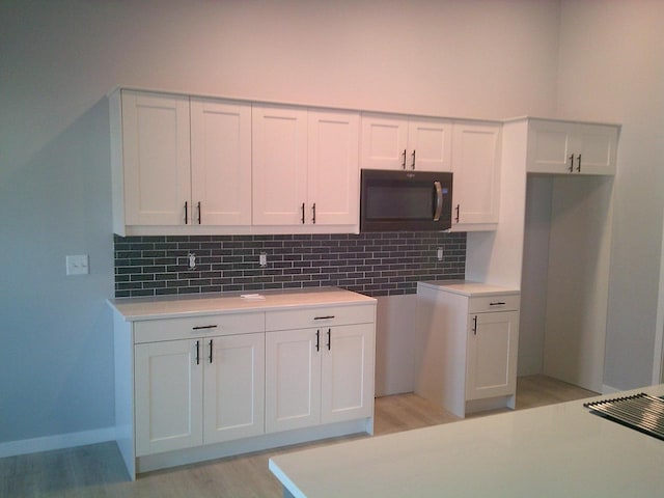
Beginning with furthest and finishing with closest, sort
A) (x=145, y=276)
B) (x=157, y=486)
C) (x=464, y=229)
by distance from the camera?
(x=464, y=229) > (x=145, y=276) > (x=157, y=486)

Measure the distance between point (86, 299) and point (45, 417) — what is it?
29.0 inches

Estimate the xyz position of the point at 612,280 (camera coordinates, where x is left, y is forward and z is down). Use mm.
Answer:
(-2145, 4191, 242)

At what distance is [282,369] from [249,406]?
0.28m

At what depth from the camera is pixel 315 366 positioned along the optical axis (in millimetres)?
3332

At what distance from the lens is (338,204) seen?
11.6 ft

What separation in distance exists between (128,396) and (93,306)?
68 cm

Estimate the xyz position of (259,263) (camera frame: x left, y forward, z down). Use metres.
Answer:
(0.49, 3.69, 0.09)

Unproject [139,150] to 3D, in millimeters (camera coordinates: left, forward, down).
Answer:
(1050, 2992, -535)

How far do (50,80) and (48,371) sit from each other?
1693mm

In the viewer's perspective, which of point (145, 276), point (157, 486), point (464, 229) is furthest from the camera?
point (464, 229)

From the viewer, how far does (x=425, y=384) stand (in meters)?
4.19

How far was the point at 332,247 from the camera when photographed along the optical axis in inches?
155

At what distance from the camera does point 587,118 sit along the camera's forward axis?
441 cm

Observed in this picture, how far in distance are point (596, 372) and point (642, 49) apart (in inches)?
96.9

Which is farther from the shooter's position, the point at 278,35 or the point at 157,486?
the point at 278,35

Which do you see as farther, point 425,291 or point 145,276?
point 425,291

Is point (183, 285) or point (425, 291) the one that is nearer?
point (183, 285)

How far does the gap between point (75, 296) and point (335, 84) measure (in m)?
2.19

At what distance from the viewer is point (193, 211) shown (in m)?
3.14

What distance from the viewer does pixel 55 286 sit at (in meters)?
3.22

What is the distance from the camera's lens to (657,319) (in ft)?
12.6

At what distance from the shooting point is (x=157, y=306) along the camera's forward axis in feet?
10.1
